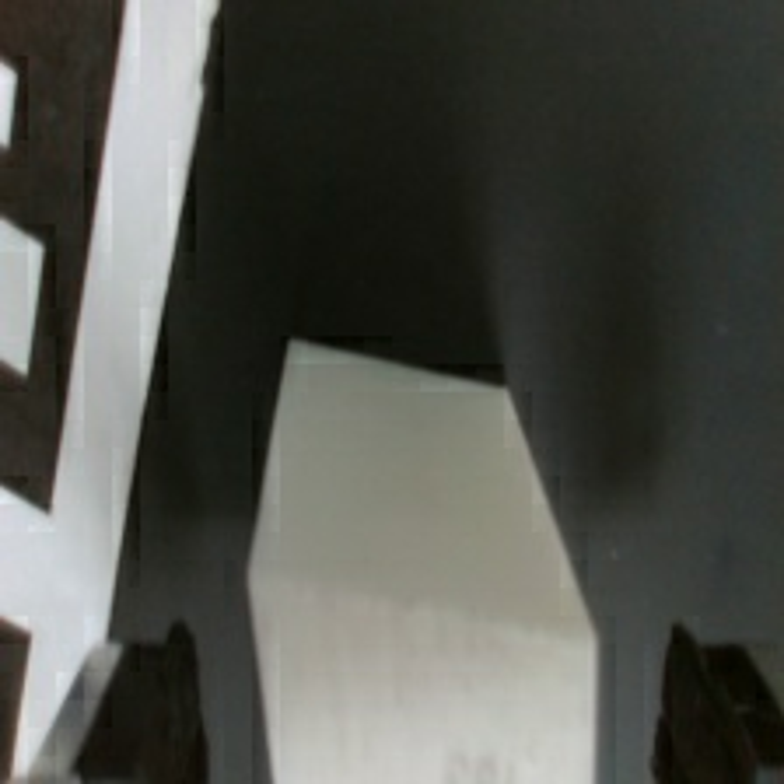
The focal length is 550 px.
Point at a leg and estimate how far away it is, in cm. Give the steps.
Pixel: (404, 526)
Opposite edges: (250, 561), (568, 561)
Size in the image = 568 − 250 = 318 px
Actual size ≈ 3.5 cm
Depth = focal length × actual size ÷ size in the image = 550 × 3.5 ÷ 318 = 6.1 cm
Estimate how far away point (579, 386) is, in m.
0.093
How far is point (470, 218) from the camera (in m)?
0.085
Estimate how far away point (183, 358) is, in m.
0.087
